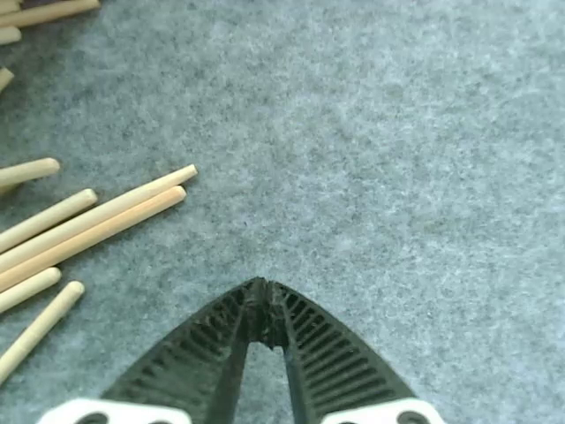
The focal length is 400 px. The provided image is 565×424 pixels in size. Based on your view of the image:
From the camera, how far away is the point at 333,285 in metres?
0.14

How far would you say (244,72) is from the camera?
5.96 inches

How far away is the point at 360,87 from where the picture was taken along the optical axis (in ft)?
0.49

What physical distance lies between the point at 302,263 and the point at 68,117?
103mm

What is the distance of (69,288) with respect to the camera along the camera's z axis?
0.14 meters

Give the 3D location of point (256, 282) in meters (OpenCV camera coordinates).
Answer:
(-0.011, 0.020, 0.116)

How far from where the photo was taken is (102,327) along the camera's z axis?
0.14 meters

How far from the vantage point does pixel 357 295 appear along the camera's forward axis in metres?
0.14

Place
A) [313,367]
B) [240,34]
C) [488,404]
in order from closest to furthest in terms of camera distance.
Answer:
[313,367], [488,404], [240,34]

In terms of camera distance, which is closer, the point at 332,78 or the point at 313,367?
the point at 313,367

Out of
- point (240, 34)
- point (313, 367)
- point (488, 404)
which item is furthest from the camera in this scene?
point (240, 34)

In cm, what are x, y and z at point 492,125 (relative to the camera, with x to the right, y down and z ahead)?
(7.3, -3.2, 14.7)

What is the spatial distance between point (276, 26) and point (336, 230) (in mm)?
82

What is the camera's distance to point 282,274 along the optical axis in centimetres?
13.9

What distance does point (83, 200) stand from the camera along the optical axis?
0.458 feet

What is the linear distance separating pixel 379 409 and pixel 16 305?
130mm

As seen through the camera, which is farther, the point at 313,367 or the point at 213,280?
the point at 213,280

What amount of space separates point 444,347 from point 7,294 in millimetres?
147

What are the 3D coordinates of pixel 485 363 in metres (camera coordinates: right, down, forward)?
(0.064, 0.050, 0.133)

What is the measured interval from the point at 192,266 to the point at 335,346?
68 millimetres

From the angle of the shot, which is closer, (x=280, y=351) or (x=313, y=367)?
(x=313, y=367)

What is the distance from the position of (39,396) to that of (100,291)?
0.04 metres

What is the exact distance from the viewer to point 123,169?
0.14m
